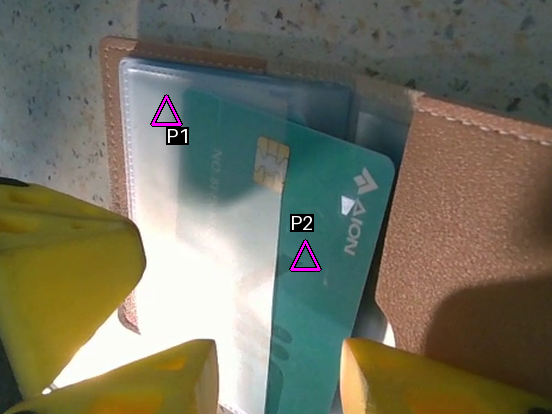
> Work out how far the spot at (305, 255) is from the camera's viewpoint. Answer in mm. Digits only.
103
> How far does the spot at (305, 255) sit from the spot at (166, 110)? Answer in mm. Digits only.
51
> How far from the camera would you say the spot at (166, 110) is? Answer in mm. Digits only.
117
